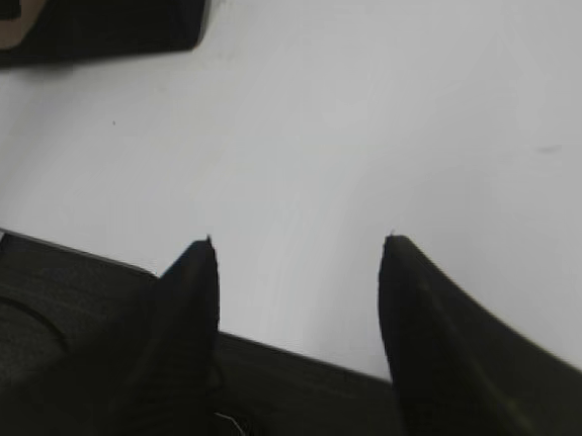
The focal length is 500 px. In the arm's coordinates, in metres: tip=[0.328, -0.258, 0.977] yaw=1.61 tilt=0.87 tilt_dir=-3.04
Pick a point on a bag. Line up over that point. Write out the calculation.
Bag: pixel (111, 5)
Where the gripper would land: (321, 356)
Error right in the image ≈ -0.143 m
Error up in the image ≈ 0.239 m
Image right, in the arm's axes = (cos(yaw), sin(yaw)) = (cos(1.61), sin(1.61)) = (-0.039, 0.999)
Image up, in the arm's axes = (-sin(yaw), cos(yaw)) = (-0.999, -0.039)
Move = error right × image right + error up × image up = -0.143 × (-0.039, 0.999) + 0.239 × (-0.999, -0.039) = (-0.233, -0.152) m
New position = tip + move = (0.328, -0.258) + (-0.233, -0.152) = (0.095, -0.410) m
Distance to move = √((-0.233)² + (-0.152)²) = 0.278 m
Lined up before the move (within 0.02 m)? 0.278 ≥ 0.02, so no
